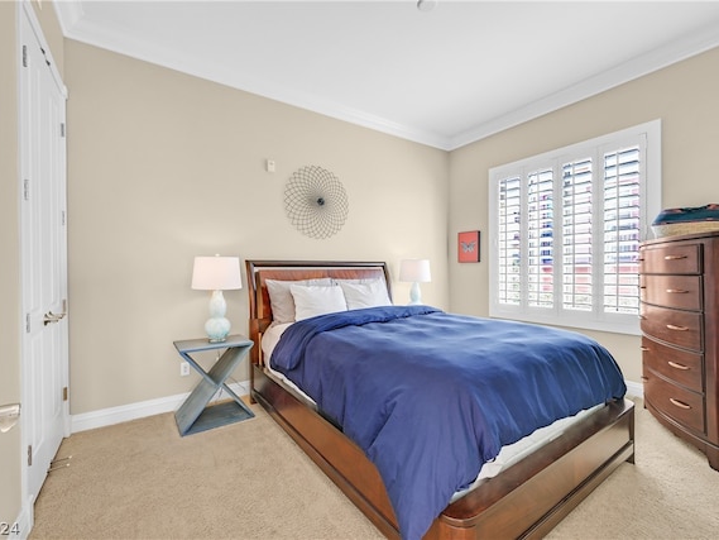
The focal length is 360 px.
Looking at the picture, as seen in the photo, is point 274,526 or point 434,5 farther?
point 434,5

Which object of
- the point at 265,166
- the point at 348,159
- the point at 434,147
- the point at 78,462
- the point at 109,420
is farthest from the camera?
the point at 434,147

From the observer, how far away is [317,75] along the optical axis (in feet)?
10.6

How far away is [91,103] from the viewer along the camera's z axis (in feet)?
8.26

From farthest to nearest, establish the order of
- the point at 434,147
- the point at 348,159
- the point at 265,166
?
the point at 434,147, the point at 348,159, the point at 265,166

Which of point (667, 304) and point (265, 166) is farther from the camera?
point (265, 166)

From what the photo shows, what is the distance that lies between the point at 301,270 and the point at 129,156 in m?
1.69

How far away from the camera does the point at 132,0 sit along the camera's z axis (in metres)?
2.31

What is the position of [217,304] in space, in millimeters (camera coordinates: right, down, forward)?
(-1124, 270, 2775)

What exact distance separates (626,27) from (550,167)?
129cm

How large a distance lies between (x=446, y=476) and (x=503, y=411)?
0.36 m

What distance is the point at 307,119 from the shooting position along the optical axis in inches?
143

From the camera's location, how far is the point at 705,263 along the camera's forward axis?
214cm

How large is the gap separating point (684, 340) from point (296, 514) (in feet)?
8.11

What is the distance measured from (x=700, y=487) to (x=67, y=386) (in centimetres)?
383

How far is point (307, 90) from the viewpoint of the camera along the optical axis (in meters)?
3.48

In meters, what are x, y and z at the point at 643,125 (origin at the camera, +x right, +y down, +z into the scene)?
(2.41, -1.23, 3.14)

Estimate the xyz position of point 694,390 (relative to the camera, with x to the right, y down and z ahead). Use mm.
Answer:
(1987, 714, 2208)

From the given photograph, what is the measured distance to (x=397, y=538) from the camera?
1.48m

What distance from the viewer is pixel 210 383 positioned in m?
2.59

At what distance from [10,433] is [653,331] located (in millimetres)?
3677

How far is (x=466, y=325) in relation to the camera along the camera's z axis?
2.52 metres

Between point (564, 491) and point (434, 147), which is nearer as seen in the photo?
point (564, 491)
